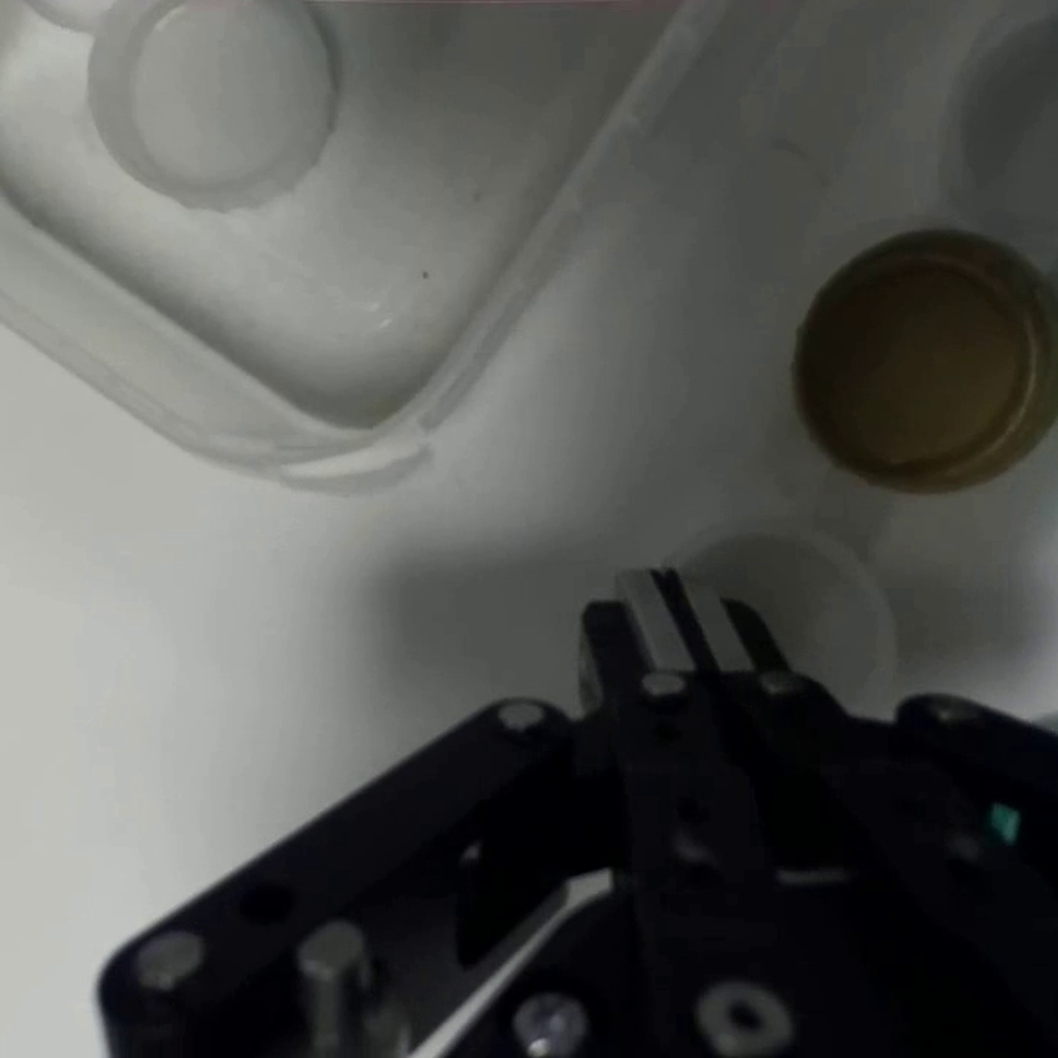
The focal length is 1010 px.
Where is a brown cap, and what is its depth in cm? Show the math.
Location: (932, 360)
Endpoints: (931, 229), (931, 492)
Apparent size = 492 - 229 = 263 px
Actual size ~ 4.2 cm
Distance = focal length * actual size / apparent size = 1010 * 4.2 / 263 = 16.1 cm
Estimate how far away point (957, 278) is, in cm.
15.8
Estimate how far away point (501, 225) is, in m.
0.171
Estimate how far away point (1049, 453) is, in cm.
16.0
